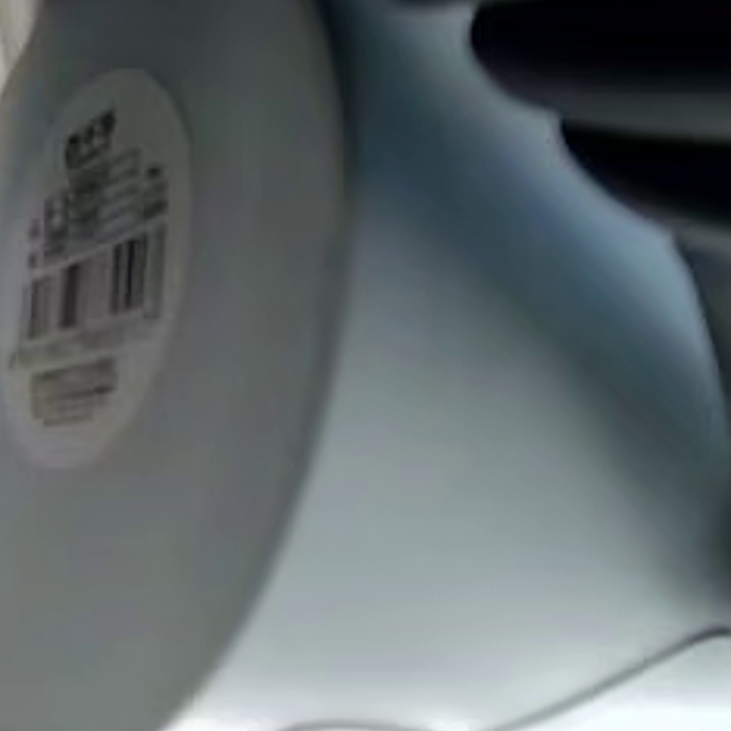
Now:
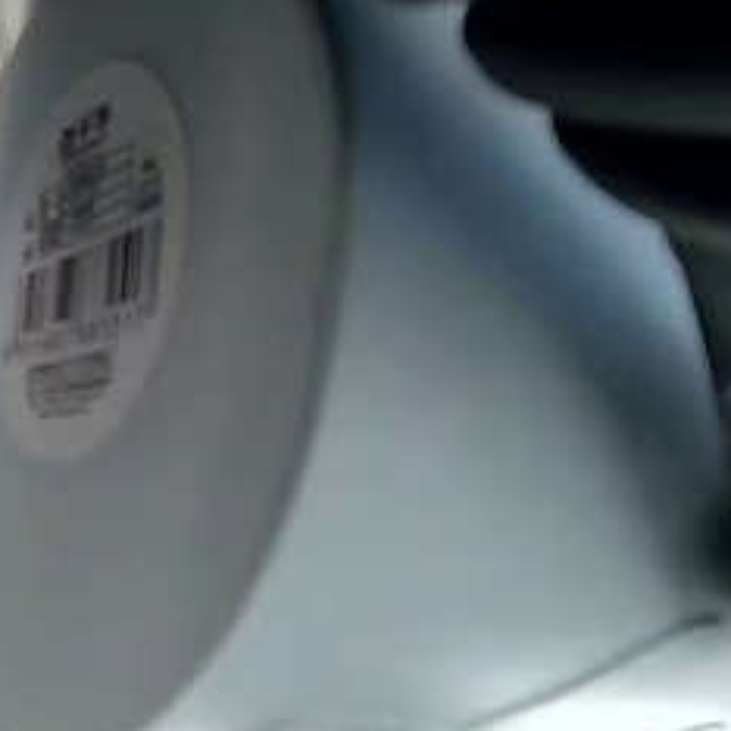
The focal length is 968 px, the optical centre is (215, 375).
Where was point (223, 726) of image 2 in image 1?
moved
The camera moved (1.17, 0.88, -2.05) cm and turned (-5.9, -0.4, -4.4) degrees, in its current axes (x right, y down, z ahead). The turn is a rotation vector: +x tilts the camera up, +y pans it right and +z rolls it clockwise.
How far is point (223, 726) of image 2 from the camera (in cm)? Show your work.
In image 1: it moved, so can't triangulate
Depth by eye: about 8.2 cm
